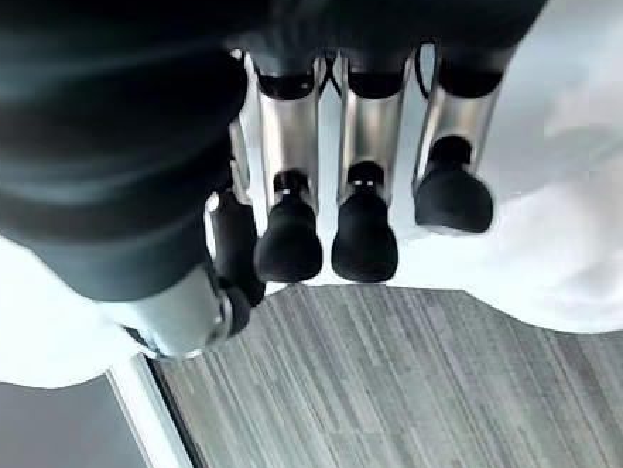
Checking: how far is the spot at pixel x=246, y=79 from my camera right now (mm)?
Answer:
81 mm
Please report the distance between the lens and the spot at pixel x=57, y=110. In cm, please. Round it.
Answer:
6 cm
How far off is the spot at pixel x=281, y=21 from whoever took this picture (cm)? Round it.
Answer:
7 cm
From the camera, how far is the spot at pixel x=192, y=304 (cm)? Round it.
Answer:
14 cm
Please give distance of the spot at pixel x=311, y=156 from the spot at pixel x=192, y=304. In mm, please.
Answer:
59 mm
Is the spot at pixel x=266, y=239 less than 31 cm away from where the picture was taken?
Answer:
yes
